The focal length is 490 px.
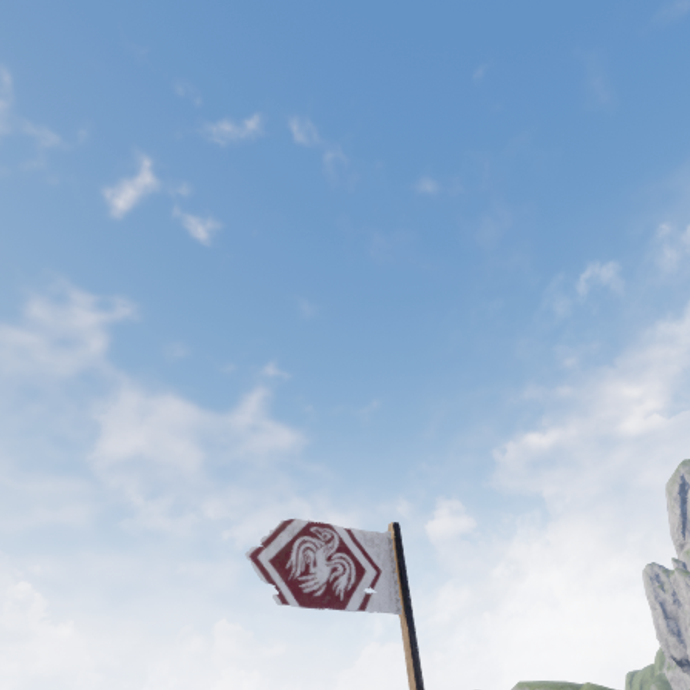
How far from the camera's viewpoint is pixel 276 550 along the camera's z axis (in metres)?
7.68

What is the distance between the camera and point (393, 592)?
8238 millimetres

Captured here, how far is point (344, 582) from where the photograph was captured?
7893 millimetres

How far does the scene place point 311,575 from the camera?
25.3ft

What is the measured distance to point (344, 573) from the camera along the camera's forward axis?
315 inches

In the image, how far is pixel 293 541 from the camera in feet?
26.0

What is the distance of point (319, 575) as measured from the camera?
306 inches

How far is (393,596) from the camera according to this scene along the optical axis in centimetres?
818
